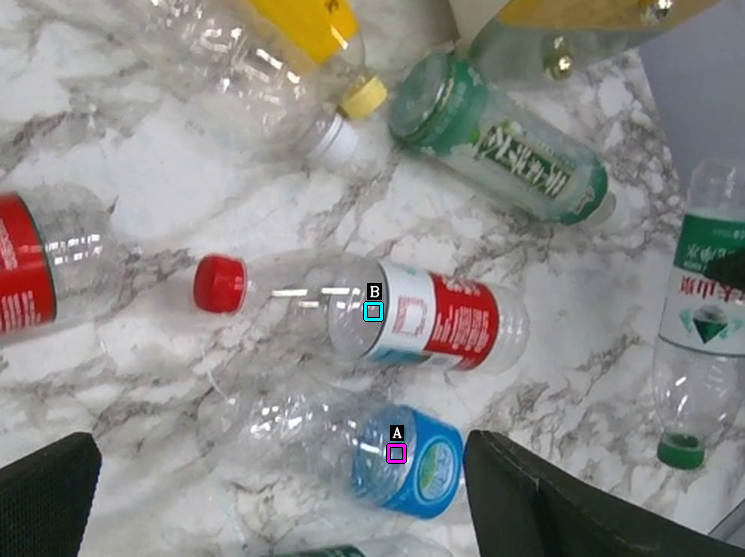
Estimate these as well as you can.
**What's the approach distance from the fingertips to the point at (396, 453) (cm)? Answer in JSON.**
{"estimate_cm": 11.8}

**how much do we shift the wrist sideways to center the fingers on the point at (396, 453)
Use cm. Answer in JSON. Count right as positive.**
{"right_cm": 5.8}

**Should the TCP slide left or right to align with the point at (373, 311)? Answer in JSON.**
{"estimate": "right"}

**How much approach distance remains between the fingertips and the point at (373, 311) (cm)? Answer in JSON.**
{"estimate_cm": 18.3}

